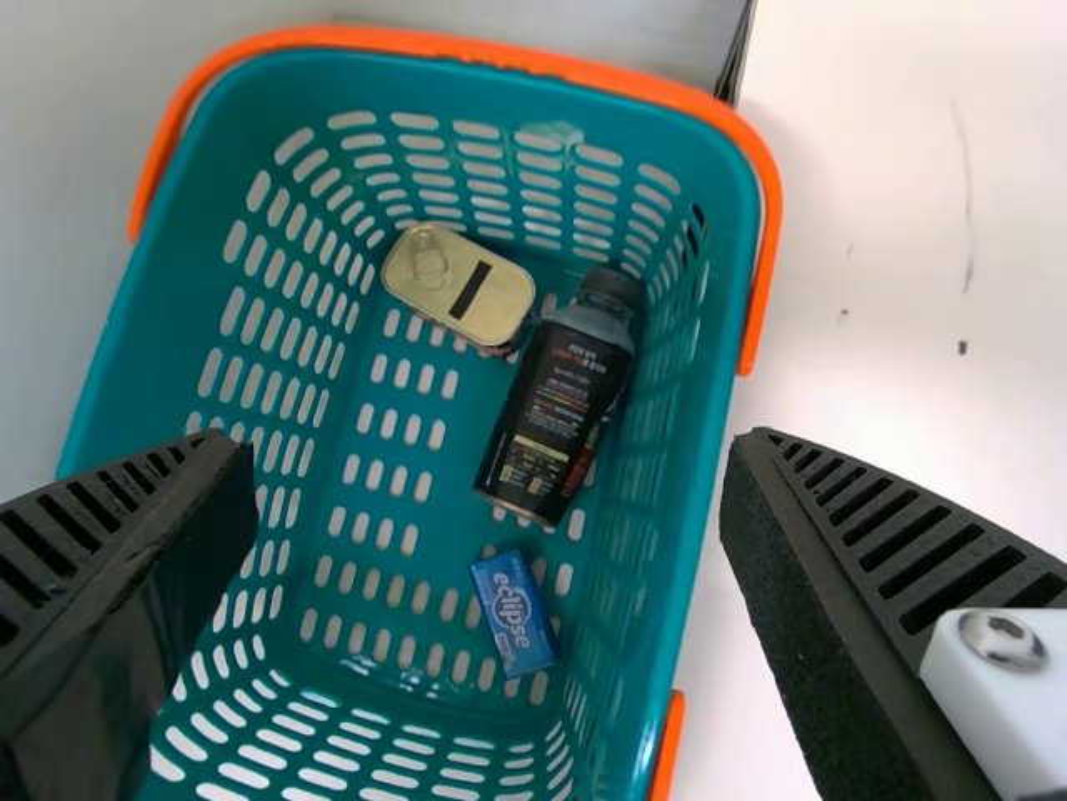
the tin width estimate - 5.8 cm
grip width for the blue pack - 3.6 cm
the dark bottle z distance from camera - 39.2 cm
farther target (the tin, the basket) - The tin
true length of the tin - 10.2 cm
gripper opening for the dark bottle - 6.3 cm
the blue pack maximum length - 7.5 cm
est. distance the dark bottle at x=559, y=403 to the basket at x=124, y=361 - 22.4 cm
